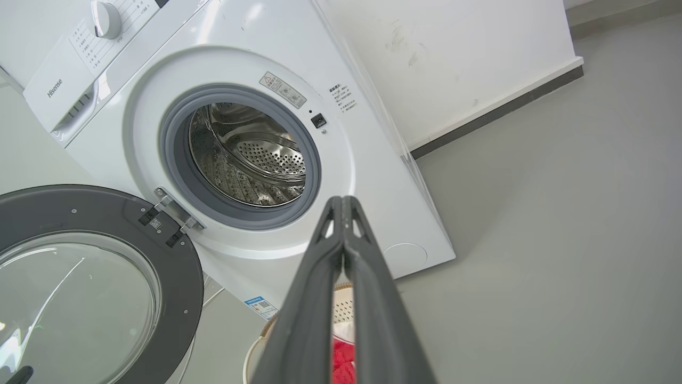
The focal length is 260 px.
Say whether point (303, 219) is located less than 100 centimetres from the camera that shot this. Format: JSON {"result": true}
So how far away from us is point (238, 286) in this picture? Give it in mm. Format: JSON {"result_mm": 748}
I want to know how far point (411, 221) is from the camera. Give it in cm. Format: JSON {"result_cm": 58.1}
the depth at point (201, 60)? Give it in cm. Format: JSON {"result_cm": 44.1}
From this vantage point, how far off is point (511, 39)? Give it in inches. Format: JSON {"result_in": 34.6}
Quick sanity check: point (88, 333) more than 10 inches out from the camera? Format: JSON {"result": true}
